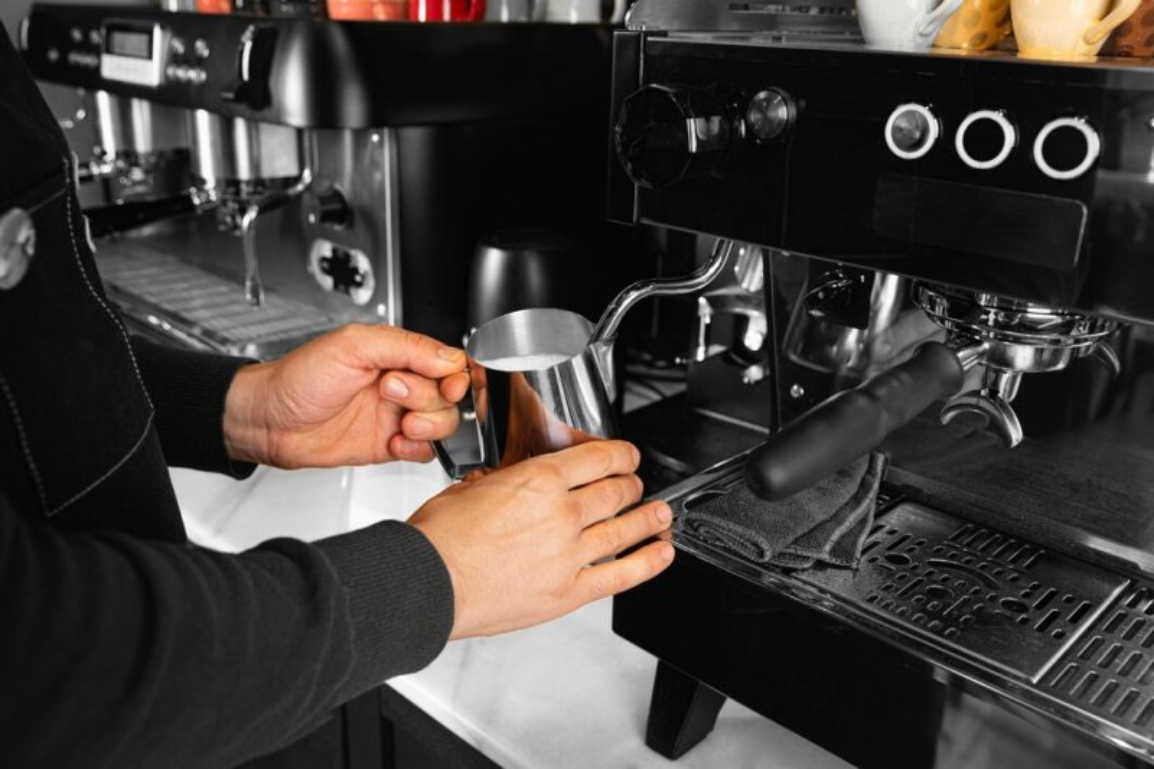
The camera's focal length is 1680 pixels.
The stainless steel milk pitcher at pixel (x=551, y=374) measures 8 centimetres across.
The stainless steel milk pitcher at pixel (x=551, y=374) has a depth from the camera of 86 centimetres.
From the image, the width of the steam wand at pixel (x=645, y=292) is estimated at 1 centimetre.
